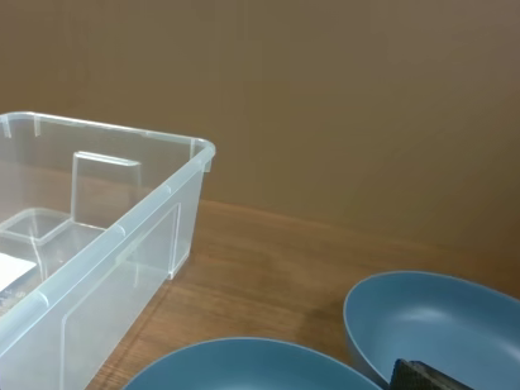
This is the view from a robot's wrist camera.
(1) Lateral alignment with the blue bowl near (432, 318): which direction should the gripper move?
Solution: right
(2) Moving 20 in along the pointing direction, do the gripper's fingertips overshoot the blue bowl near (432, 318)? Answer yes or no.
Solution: yes
